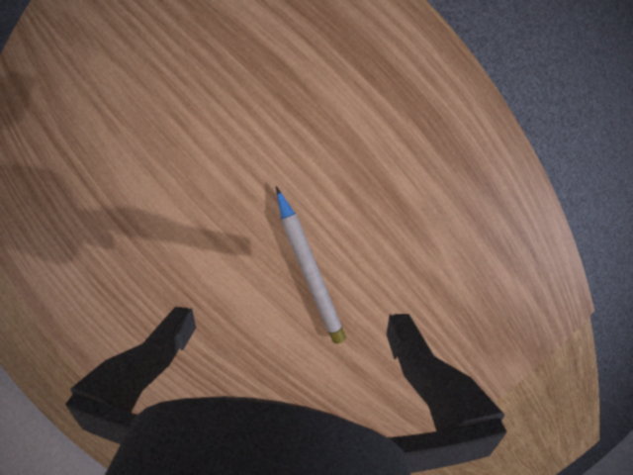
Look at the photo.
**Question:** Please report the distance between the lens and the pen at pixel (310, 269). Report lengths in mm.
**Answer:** About 159 mm.

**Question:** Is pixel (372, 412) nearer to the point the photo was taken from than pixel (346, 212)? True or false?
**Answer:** False.

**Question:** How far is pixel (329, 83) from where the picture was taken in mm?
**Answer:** About 140 mm.

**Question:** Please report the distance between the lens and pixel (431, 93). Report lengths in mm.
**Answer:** About 139 mm.

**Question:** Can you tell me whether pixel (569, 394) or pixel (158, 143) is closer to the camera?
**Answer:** Pixel (158, 143).

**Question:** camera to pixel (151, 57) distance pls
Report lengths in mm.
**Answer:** About 134 mm.

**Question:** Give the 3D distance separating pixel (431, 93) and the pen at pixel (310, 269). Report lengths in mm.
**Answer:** About 118 mm.

